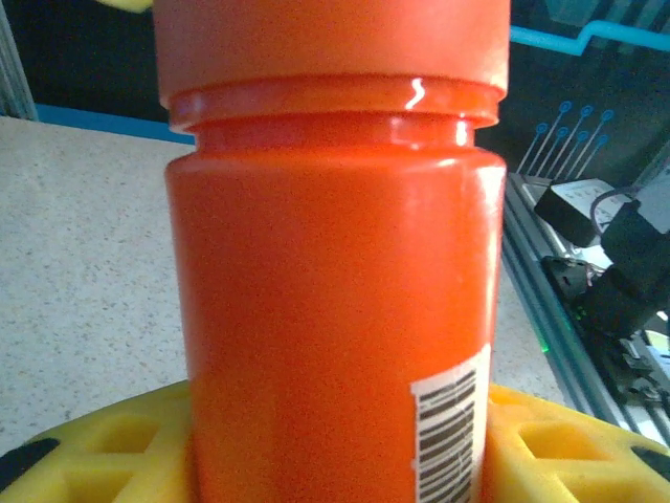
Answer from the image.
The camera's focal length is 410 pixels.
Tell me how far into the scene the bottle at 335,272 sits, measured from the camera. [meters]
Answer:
0.049 meters
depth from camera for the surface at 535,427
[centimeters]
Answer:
6.6 centimeters
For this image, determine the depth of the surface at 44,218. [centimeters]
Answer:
42.6 centimeters
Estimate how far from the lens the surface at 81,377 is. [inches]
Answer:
12.3 inches
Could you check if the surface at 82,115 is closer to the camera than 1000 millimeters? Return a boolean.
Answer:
true
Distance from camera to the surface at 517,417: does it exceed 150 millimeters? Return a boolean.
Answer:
false
